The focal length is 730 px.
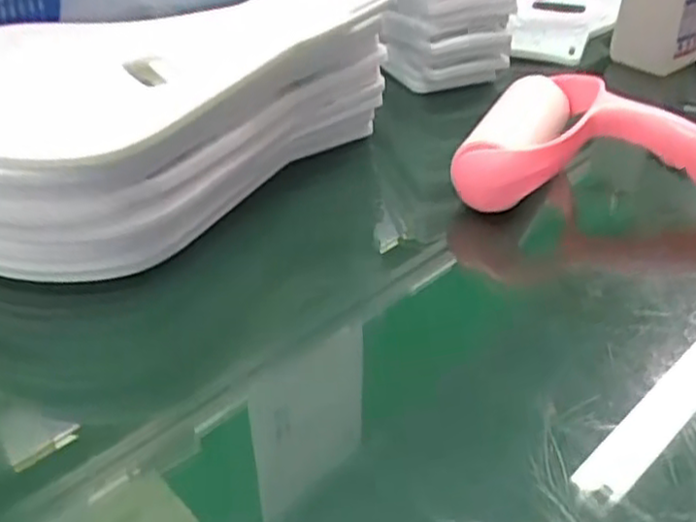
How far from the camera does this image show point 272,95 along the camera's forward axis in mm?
409

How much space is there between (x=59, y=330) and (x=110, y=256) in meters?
0.05

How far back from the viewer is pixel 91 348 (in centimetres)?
37.9

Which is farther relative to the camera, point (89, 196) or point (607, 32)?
point (607, 32)

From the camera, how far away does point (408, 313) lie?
121.1 centimetres

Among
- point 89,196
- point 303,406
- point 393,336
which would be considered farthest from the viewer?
point 393,336

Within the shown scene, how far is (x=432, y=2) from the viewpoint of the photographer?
1.645 feet

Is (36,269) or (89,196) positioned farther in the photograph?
(36,269)

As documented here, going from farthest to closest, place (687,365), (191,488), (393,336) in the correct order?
(687,365)
(393,336)
(191,488)

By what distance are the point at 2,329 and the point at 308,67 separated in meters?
0.21

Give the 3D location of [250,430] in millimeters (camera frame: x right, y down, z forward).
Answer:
(-128, 222, 963)

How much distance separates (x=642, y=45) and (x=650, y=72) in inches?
0.87

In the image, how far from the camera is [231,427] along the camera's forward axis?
3.048 ft

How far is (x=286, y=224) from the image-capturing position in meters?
0.47

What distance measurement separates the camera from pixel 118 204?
330mm

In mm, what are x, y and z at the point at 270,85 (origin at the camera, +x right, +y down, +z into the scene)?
(-42, -95, 401)

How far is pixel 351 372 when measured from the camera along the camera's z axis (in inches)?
45.32

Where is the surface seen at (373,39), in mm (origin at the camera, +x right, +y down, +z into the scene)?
(15, -132, 439)

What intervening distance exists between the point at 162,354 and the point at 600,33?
0.47 metres

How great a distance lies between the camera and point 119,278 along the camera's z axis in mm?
368

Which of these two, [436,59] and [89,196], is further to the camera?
[436,59]

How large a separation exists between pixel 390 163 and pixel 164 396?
0.762 ft

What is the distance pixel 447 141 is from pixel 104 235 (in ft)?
1.03
